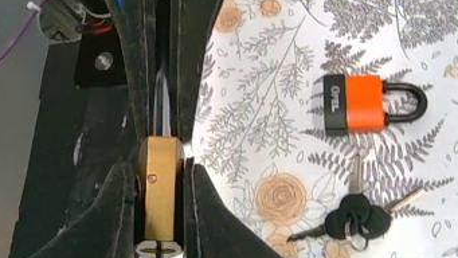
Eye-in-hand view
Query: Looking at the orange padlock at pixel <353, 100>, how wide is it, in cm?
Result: about 4.1 centimeters
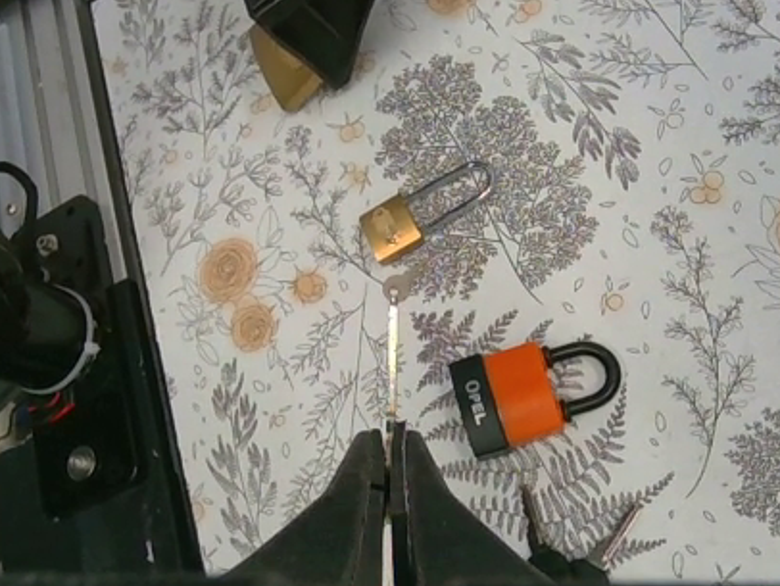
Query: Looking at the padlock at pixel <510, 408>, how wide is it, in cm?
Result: about 4.1 centimeters
